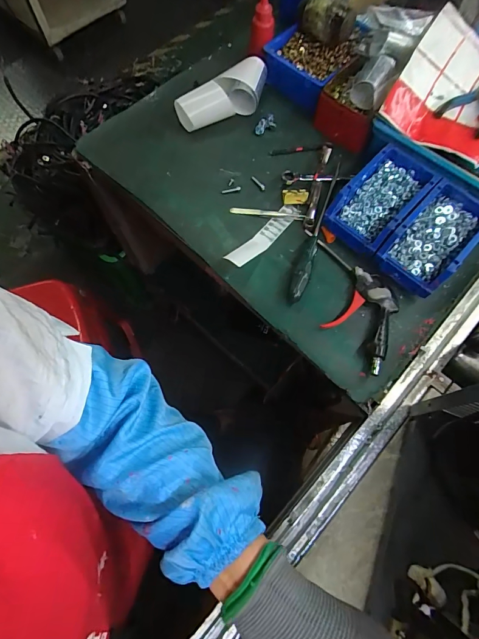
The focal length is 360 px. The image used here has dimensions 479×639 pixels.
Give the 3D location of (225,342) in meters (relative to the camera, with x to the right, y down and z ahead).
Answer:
(-0.040, 0.068, 1.037)

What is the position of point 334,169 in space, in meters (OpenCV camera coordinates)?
(0.175, -0.278, 0.660)

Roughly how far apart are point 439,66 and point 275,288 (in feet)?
1.65

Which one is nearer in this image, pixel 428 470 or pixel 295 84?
pixel 428 470

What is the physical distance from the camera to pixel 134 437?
0.28m

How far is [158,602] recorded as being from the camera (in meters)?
0.62

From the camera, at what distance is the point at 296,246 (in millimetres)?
595

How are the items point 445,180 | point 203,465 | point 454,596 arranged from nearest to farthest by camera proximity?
point 203,465
point 454,596
point 445,180

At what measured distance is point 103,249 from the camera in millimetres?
1026

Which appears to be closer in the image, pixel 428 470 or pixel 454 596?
pixel 454 596

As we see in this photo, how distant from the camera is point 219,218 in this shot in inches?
24.40

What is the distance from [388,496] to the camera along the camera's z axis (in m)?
0.47

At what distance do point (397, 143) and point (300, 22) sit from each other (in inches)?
11.95

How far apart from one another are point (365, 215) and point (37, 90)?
6.399ft

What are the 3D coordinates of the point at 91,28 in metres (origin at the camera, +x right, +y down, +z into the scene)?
(-0.841, -1.652, 2.019)

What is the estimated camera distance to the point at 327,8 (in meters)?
0.62

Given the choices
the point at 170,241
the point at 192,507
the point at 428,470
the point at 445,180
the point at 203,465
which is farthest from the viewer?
the point at 170,241

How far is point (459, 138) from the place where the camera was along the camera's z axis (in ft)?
2.00

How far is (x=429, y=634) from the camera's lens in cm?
38.9

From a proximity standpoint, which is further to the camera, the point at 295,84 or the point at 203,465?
the point at 295,84

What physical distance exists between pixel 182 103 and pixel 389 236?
0.44m

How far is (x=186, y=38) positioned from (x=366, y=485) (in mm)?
2306

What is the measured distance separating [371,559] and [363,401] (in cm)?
19.4
